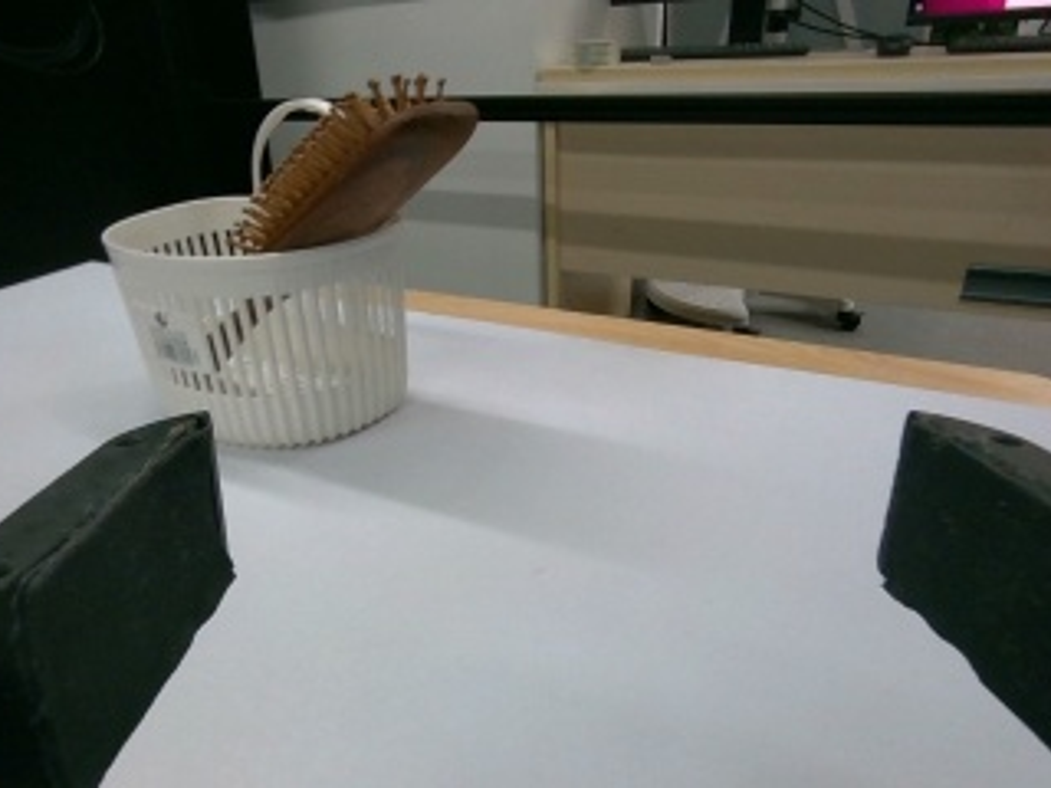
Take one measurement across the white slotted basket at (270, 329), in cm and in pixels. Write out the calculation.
Physical size ≈ 13.0 cm
Opposite edges: (133, 321), (402, 321)
Size in the image = 402 − 133 = 269 px
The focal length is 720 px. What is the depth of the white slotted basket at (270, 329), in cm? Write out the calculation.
Depth = focal length × physical size ÷ size in the image = 720 × 13.0 ÷ 269 = 34.8 cm
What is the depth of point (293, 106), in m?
0.381
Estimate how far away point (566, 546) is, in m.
0.278
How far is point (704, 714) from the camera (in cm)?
20.5
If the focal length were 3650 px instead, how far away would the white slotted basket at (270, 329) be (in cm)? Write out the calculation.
Depth = focal length × physical size ÷ size in the image = 3650 × 13.0 ÷ 269 = 176.4 cm
